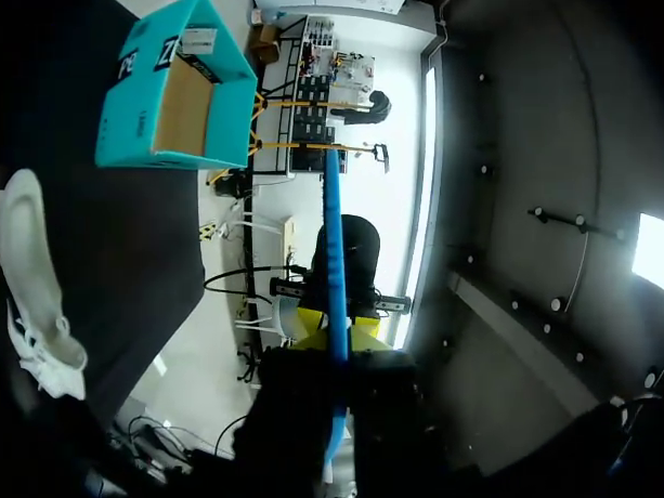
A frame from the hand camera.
At what distance from the camera does pixel (347, 67) appear?
a) 5.25 m
b) 2.55 m
c) 1.24 m
d) 10.79 m
b
distance camera pixel (413, 71)
a) 2.66 m
b) 1.33 m
c) 0.94 m
d) 1.89 m
a
Depth to pixel (505, 287), please.
a) 2.34 m
b) 8.10 m
c) 1.26 m
d) 4.35 m
a
